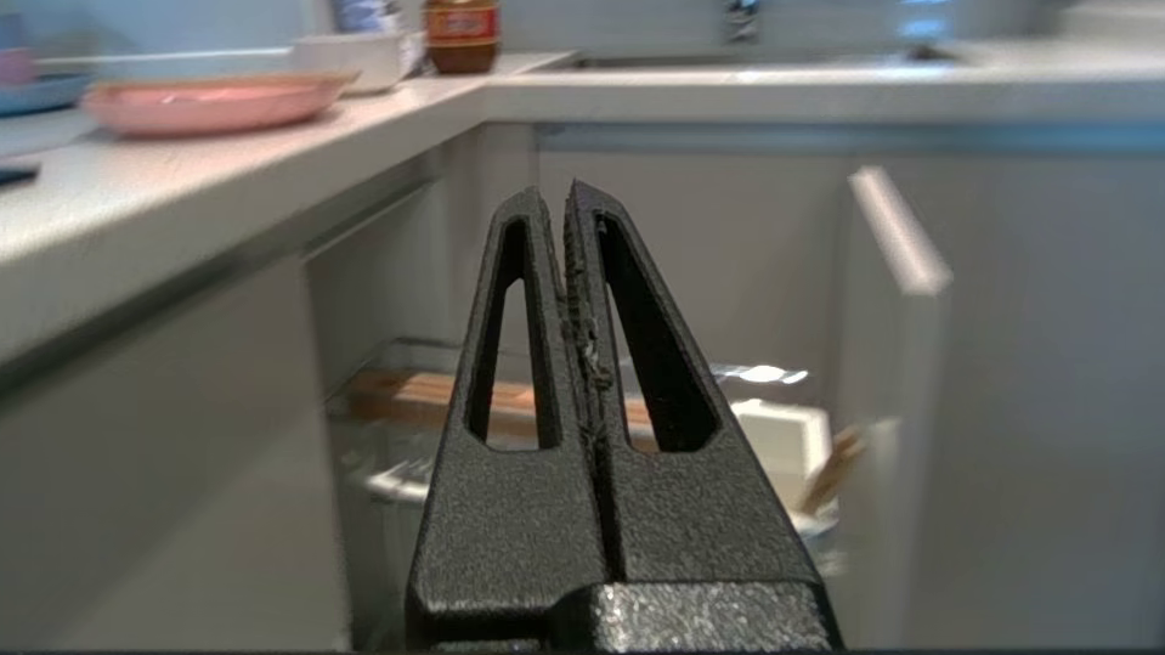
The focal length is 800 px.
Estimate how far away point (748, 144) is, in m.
0.79
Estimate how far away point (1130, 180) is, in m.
0.70
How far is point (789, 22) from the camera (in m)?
1.27
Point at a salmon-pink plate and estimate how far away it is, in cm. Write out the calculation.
Position in the image: (165, 107)
Edges: (88, 112), (335, 100)
Apparent size = sqrt((335 - 88)**2 + (112 - 100)**2) = 247 px
True size ~ 16.9 cm
Distance = focal length * true size / apparent size = 800 * 16.9 / 247 = 54.7 cm
